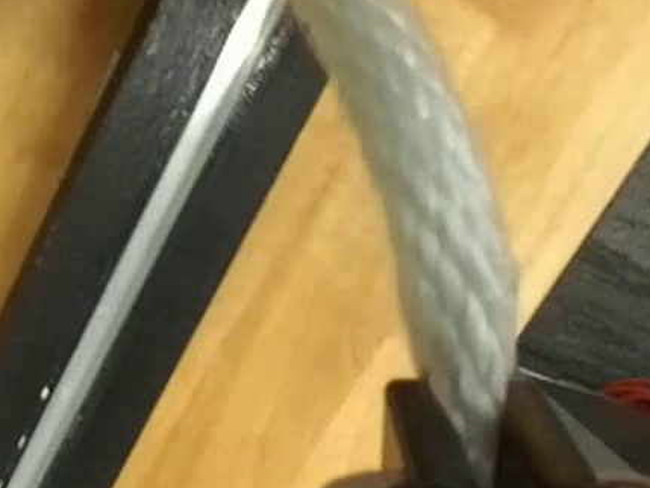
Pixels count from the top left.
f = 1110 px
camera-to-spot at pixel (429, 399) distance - 15.7cm
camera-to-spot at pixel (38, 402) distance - 39.6cm
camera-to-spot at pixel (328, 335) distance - 50.9cm
